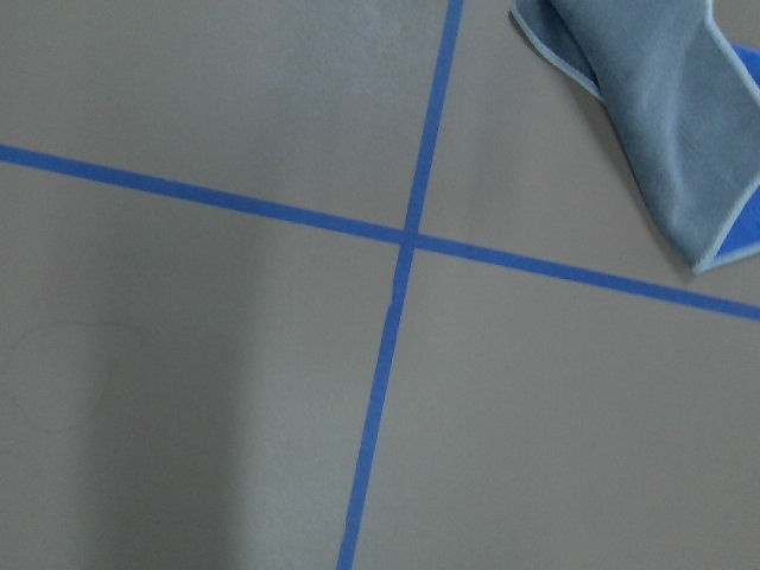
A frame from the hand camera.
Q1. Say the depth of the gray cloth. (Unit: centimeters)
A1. 38.2 cm.

